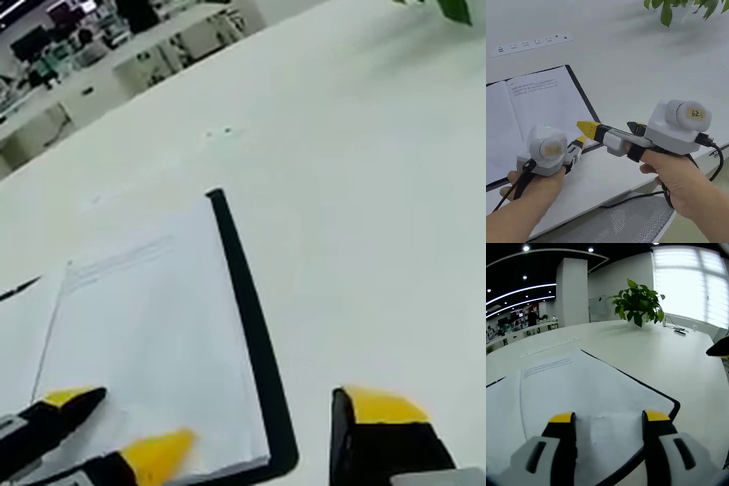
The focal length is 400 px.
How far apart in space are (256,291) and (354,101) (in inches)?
11.89

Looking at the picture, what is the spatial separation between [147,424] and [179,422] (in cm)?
2.3

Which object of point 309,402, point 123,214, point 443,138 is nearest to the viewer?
point 309,402

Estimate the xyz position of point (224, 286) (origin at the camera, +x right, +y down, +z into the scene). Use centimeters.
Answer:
(-1.3, 3.4, 31.1)

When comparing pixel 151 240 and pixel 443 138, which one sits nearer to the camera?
pixel 443 138

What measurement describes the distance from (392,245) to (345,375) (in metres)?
0.107

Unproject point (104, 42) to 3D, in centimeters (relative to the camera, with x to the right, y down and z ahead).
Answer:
(-138.9, -219.9, 374.4)

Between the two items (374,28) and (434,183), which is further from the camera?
(374,28)

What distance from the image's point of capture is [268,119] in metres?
0.538

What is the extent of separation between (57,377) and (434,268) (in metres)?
0.304

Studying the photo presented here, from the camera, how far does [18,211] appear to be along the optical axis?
28.96 inches

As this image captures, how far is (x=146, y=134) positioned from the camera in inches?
28.67

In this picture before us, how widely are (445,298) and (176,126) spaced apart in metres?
0.570

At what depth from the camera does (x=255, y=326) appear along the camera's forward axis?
0.279 metres

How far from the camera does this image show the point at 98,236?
486 mm

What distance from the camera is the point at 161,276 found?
0.354 metres

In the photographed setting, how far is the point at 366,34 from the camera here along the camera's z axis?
0.645m

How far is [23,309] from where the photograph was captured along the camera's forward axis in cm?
41.1

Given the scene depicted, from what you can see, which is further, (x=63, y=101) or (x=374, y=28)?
(x=63, y=101)

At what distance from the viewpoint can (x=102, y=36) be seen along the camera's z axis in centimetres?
386.3

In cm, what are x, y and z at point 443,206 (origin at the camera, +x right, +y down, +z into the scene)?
(16.3, -2.6, 28.8)

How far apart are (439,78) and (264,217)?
11.76 inches

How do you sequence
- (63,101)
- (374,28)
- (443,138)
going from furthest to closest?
1. (63,101)
2. (374,28)
3. (443,138)
